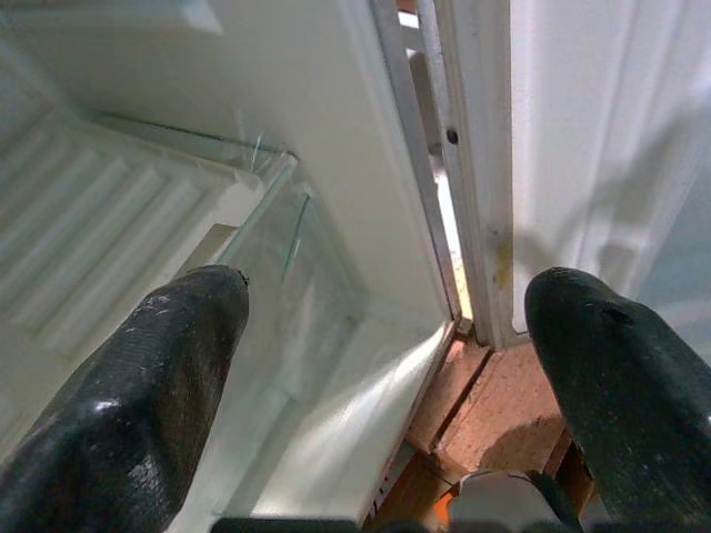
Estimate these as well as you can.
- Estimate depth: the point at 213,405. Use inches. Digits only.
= 3.3
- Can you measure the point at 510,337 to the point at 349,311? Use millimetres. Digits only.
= 159
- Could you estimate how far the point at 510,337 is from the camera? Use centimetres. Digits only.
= 43.3
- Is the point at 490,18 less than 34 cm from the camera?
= Yes
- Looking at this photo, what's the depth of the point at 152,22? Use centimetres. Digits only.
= 24.0
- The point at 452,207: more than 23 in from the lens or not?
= No
